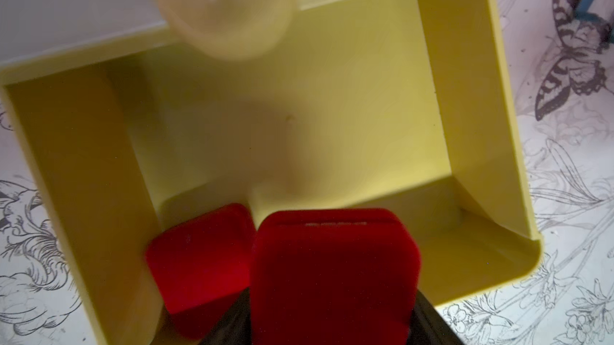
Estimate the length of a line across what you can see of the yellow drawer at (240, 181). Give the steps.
Physical size ~ 19.2 cm
Edge pixels: (56, 231), (513, 109)
Apparent size = sqrt((513 - 56)**2 + (231 - 109)**2) = 473 px
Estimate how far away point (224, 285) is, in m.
0.130
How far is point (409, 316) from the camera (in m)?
0.076
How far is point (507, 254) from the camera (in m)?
0.124
